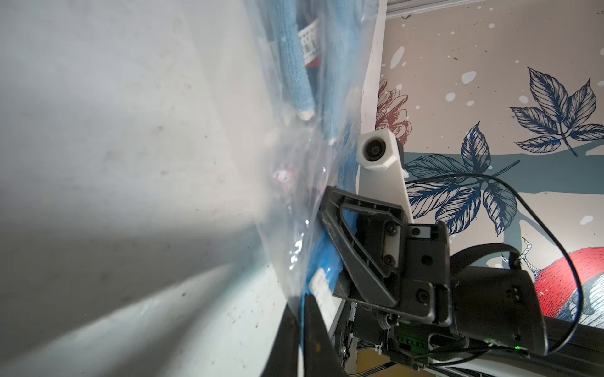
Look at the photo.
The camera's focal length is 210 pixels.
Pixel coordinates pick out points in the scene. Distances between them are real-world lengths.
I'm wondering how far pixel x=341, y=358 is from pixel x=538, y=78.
76.5 cm
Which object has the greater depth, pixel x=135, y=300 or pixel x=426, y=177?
Pixel x=426, y=177
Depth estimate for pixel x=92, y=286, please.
5.1 cm
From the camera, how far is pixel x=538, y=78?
52.7 cm
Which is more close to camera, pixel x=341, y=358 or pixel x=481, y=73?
Pixel x=341, y=358
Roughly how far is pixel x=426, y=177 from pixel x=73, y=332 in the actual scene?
73.2 cm
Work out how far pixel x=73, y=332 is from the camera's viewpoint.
4.9 cm
